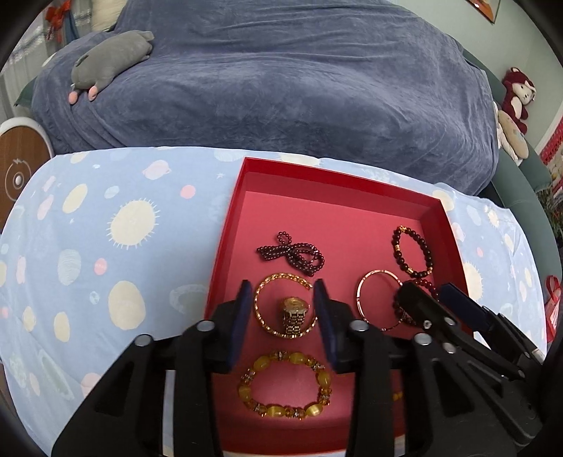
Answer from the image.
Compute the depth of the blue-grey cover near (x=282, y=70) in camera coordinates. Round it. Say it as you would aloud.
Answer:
Fifty-eight centimetres
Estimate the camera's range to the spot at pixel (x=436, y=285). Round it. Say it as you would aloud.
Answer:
Twenty centimetres
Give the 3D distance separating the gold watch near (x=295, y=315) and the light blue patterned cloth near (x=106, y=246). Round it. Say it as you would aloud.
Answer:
Twenty-one centimetres
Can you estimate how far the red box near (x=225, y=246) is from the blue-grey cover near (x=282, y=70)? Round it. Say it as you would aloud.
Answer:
Sixty-eight centimetres
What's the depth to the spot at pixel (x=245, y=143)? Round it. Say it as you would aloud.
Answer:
Sixty-seven centimetres
